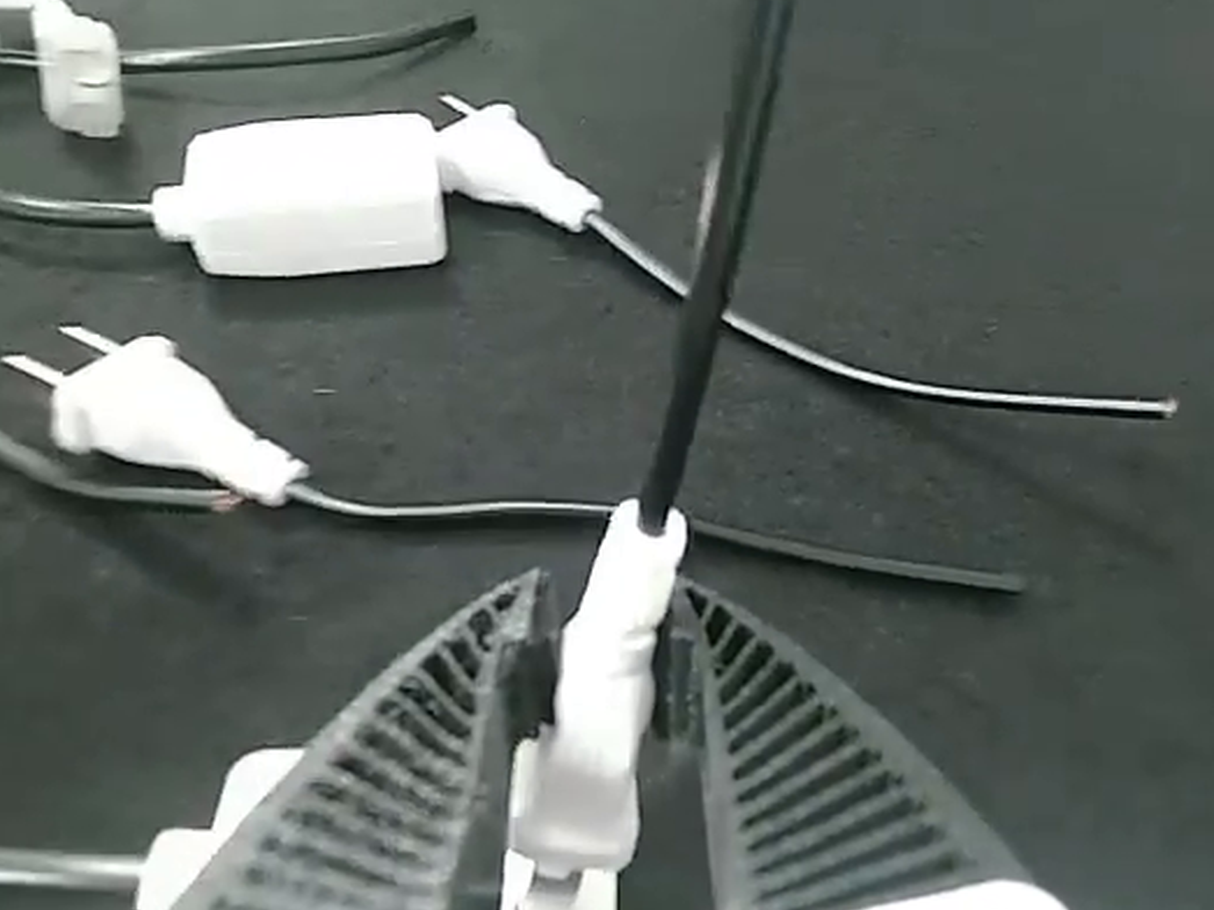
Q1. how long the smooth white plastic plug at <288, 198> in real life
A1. 2 inches

